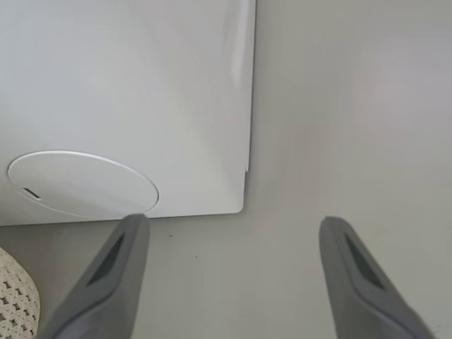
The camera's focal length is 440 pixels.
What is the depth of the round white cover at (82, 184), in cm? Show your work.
Real size ≈ 10.3 cm
Edge pixels: (11, 161), (151, 208)
Apparent size = √((151 − 11)² + (208 − 161)²) = 148 px
Depth = focal length × real size ÷ apparent size = 440 × 10.3 ÷ 148 = 30.6 cm
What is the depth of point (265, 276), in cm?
32.9
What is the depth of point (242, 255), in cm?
34.3
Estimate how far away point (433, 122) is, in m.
0.362
